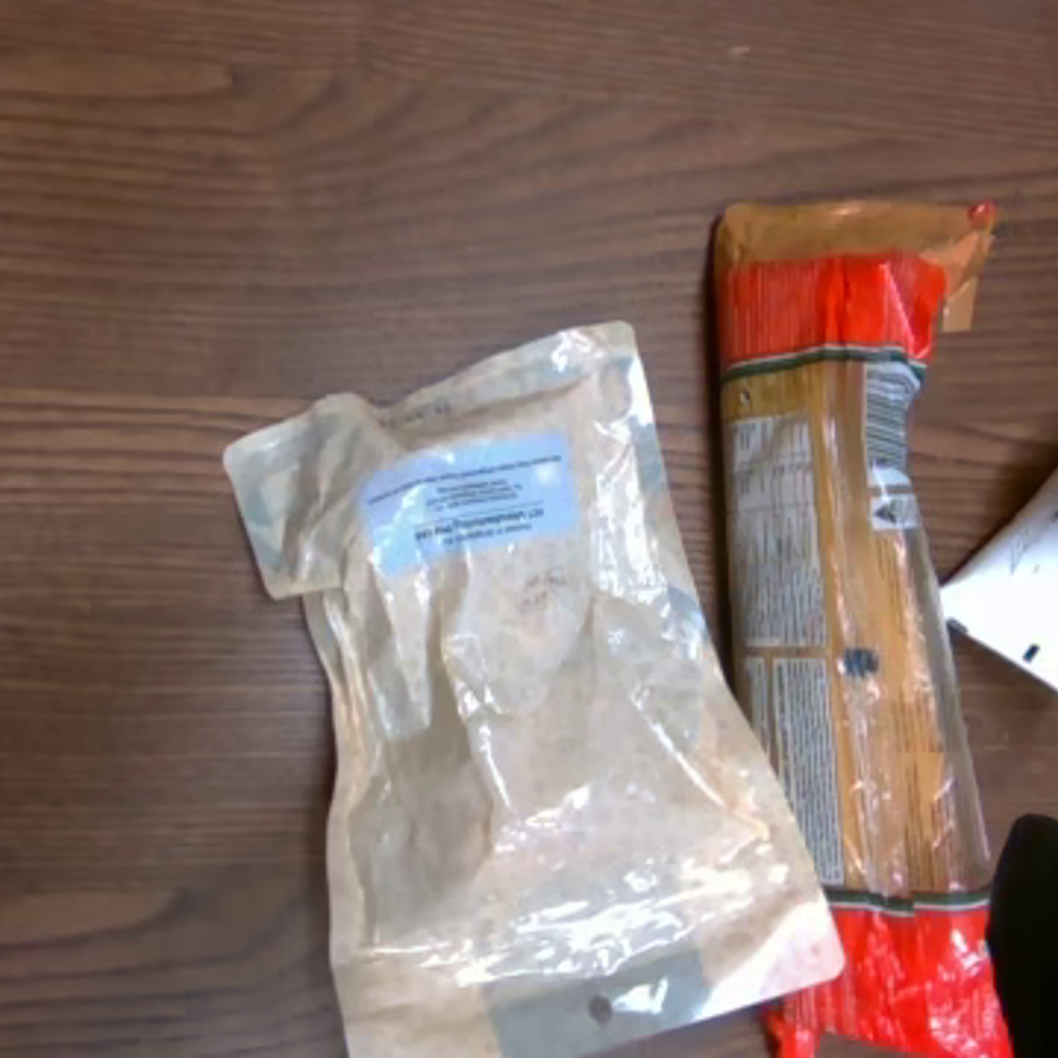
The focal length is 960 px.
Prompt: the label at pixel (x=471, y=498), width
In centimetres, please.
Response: 3.3 cm

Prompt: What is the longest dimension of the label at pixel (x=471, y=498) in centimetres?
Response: 7.0 cm

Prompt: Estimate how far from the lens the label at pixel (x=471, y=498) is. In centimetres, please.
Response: 30.6 cm

